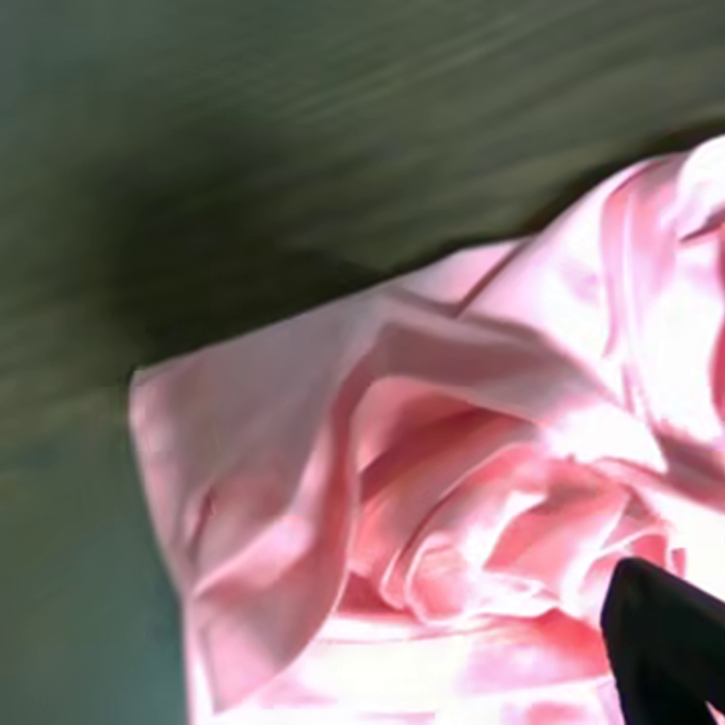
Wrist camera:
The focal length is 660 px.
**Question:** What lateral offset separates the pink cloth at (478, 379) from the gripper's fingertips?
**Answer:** Right: 59 mm.

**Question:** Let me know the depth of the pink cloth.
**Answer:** Roughly 192 mm.

